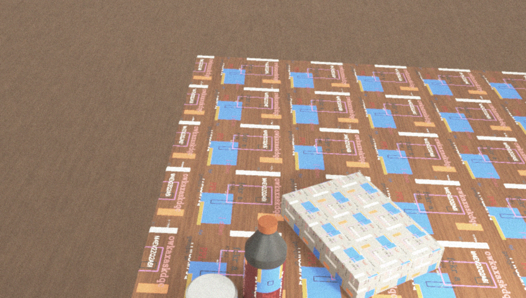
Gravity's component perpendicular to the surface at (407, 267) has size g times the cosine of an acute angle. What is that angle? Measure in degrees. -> 90 deg
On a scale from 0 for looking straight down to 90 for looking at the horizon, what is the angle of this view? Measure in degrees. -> 56 deg
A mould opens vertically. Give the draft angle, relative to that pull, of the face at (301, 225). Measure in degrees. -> 0 deg
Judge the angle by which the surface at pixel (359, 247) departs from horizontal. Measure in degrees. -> 0 deg
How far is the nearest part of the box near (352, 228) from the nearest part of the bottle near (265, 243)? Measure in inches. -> 4.1 inches
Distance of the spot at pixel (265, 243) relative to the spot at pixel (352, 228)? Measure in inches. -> 9.6 inches
